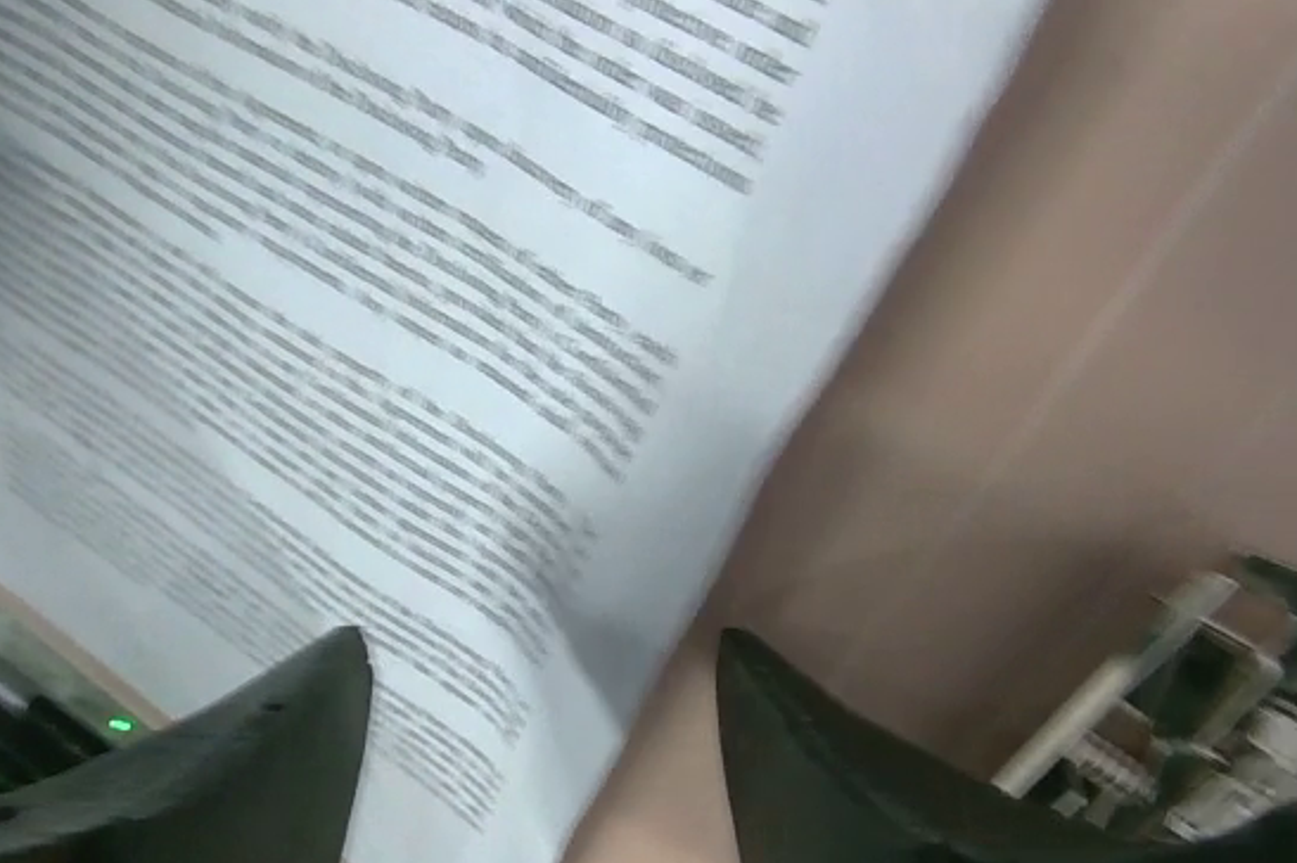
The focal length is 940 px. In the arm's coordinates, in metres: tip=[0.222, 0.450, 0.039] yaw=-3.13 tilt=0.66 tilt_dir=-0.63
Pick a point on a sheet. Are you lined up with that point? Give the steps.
Sheet: pixel (344, 328)
Going straight down, the gripper lands at: (599, 598)
Offset right in the image ≈ -0.051 m
Offset up in the image ≈ 0.042 m
Image right, in the arm's axes = (cos(yaw), sin(yaw)) = (cos(-3.13), sin(-3.13)) = (-1.000, -0.012)
Image up, in the arm's axes = (-sin(yaw), cos(yaw)) = (0.012, -1.000)
Move = offset right × image right + offset up × image up = -0.051 × (-1.000, -0.012) + 0.042 × (0.012, -1.000) = (0.052, -0.041) m
New position = tip + move = (0.222, 0.450) + (0.052, -0.041) = (0.274, 0.409) m
Length of the move = √(0.052² + (-0.041)²) = 0.066 m
Lined up (within 0.02 m)? 0.066 ≥ 0.02, so no
